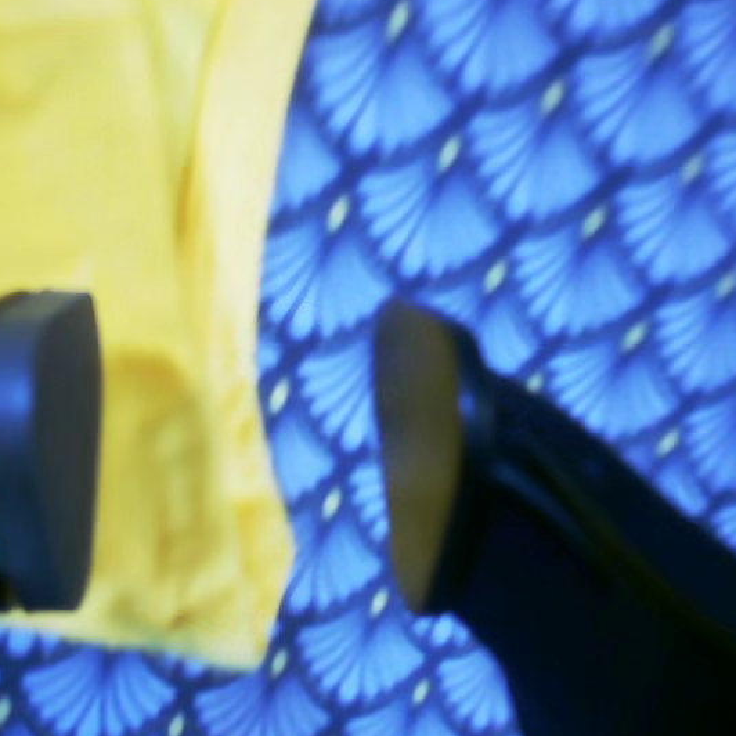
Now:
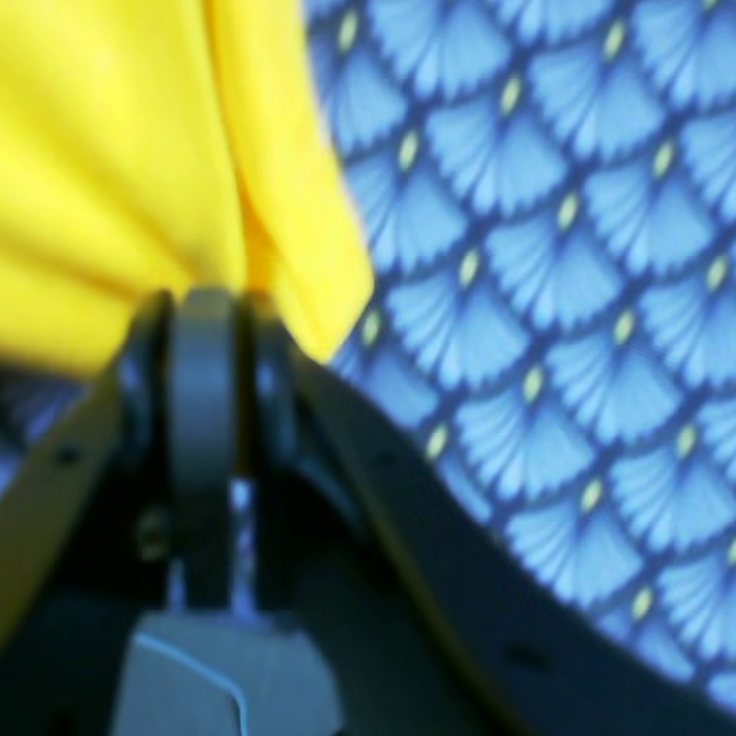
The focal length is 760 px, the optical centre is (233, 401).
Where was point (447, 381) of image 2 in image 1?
out of view
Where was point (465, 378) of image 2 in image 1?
out of view
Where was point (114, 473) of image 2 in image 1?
on the gripper
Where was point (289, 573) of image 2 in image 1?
on the gripper
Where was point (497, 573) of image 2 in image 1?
on the gripper
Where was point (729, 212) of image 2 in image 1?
out of view
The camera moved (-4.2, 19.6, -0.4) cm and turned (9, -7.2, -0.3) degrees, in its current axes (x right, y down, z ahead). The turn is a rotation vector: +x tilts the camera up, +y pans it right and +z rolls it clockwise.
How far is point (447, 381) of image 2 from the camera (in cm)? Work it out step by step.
Match in image 1: out of view, so can't triangulate
Depth by eye ≈ 16.8 cm
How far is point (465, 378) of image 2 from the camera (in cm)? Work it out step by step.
Match in image 1: out of view, so can't triangulate
Depth by eye ≈ 16.8 cm
